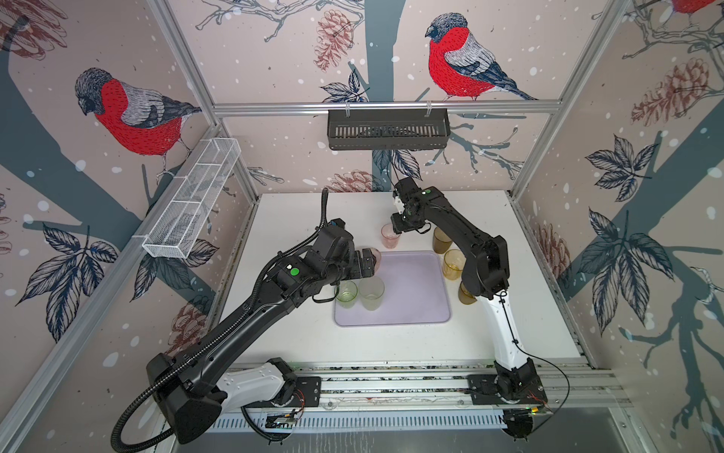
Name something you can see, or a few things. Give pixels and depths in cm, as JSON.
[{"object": "white wire mesh shelf", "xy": [173, 236], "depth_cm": 70.4}, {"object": "black hanging wire basket", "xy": [361, 130], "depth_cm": 107.5}, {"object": "aluminium back crossbar", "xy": [549, 107], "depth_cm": 92.6}, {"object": "aluminium front rail", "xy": [583, 385], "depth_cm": 76.7}]
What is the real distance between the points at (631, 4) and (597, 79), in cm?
18.5
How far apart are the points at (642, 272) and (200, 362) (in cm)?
95.5
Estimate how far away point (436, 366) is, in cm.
81.0
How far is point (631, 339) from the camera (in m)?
0.71
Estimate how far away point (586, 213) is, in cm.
83.2
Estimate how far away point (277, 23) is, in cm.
78.1
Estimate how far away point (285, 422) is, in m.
0.71
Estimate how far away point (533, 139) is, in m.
1.06
